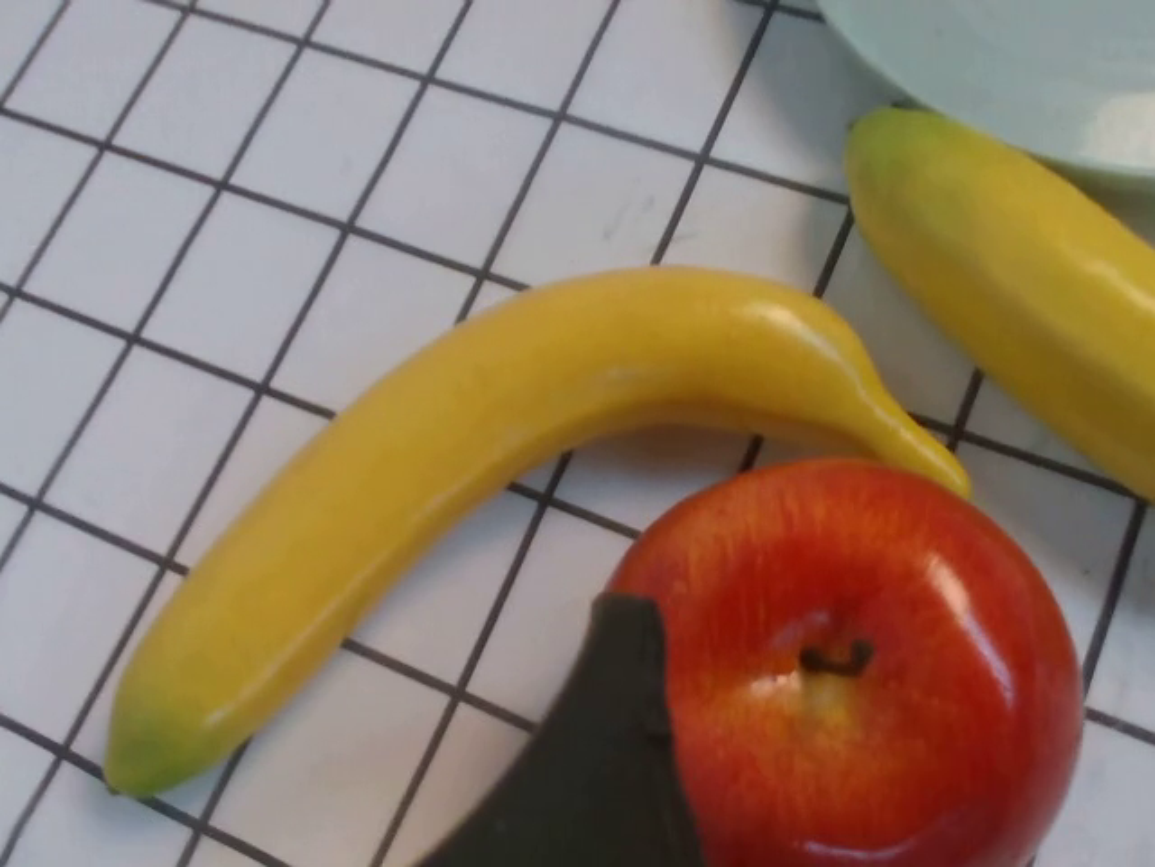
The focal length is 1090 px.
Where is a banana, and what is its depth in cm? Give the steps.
Pixel: (1033, 279)
Endpoints: (970, 351), (1093, 203)
Size in pixels = √((1093 - 970)² + (351 - 203)²) = 192 px
True size ≈ 3.8 cm
Depth = focal length · true size / size in pixels = 1090 · 3.8 / 192 = 21.6 cm
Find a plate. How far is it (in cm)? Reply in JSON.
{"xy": [1053, 76], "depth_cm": 26.3}
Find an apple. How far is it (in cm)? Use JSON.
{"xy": [876, 685], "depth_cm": 16.0}
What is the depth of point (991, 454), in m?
0.241
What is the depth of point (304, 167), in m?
0.297
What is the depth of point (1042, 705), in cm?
16.1
